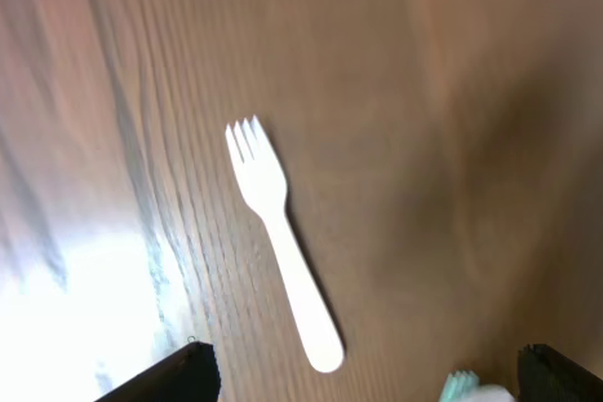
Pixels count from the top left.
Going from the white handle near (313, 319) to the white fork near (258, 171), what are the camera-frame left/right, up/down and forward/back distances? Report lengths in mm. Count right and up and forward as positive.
-32, 94, -9
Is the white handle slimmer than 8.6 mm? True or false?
false
